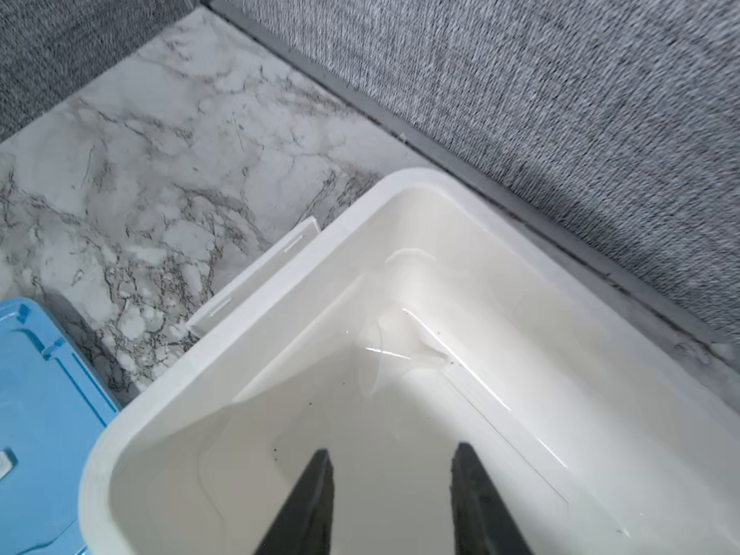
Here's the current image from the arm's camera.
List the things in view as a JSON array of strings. ["white plastic tub", "blue plastic lid", "grey fabric panels", "marble-patterned surface", "dark gripper fingers"]
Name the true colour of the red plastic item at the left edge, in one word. Blue
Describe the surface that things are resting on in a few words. Grey and white marble-patterned surface
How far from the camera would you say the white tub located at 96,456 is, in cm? 16.6
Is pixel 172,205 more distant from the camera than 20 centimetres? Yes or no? Yes.
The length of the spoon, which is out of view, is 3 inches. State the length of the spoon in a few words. 3 inches
